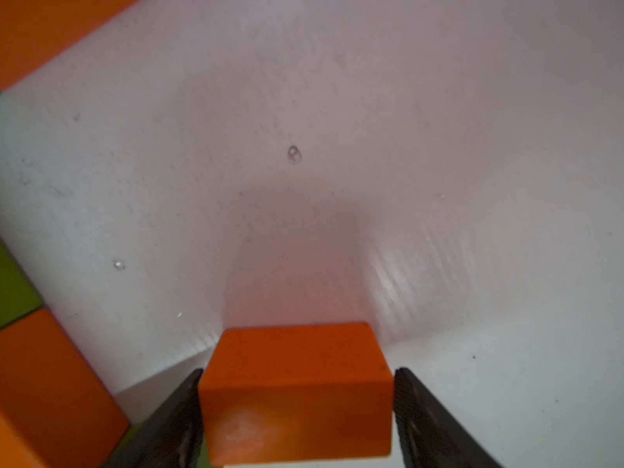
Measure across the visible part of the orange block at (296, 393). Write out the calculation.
Real size ~ 5.7 cm
Edges: (199, 399), (393, 388)
Size in the image = sqrt((393 - 199)**2 + (399 - 388)**2) = 194 px
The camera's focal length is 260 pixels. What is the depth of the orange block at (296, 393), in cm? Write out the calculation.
Depth = focal length * real size / size in the image = 260 * 5.7 / 194 = 7.6 cm
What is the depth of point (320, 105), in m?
0.090
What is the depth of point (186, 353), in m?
0.109
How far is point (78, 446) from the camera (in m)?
0.093
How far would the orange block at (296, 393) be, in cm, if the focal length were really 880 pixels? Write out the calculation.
Depth = focal length * real size / size in the image = 880 * 5.7 / 194 = 25.9 cm
